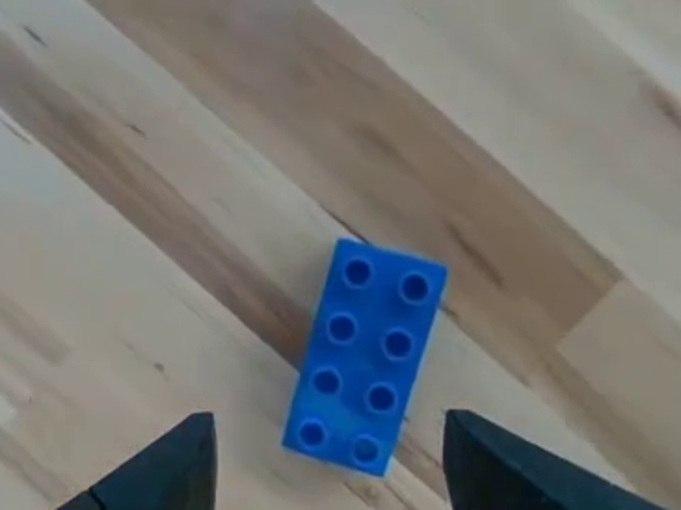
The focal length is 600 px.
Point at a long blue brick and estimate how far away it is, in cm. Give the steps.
Position in the image: (361, 356)
Endpoints: (332, 462), (394, 252)
Apparent span = √((394 − 332)² + (462 − 252)²) = 219 px
Physical span ≈ 6.3 cm
Depth = focal length × physical span ÷ apparent span = 600 × 6.3 ÷ 219 = 17.3 cm
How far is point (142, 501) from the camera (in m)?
0.072
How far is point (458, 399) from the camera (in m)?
0.191
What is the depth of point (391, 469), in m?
0.197
